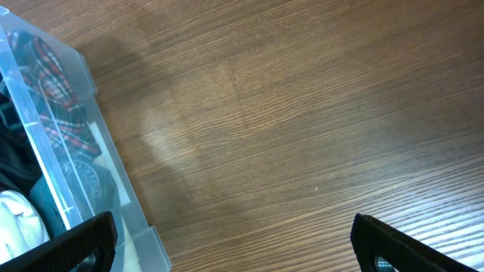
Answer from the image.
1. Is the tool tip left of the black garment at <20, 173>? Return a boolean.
False
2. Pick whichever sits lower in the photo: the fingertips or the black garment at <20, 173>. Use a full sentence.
The fingertips are lower in the photo.
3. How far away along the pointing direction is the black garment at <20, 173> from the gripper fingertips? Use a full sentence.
Ignoring sideways offset, the black garment at <20, 173> is ahead of the fingertips along the approach axis by 126 millimetres.
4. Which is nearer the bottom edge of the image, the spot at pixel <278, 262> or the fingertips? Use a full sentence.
The spot at pixel <278, 262> is closer to the bottom edge than the fingertips.
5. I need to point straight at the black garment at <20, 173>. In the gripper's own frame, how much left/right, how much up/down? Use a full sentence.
It's 214 millimetres to the left and 61 millimetres down in the gripper's frame.
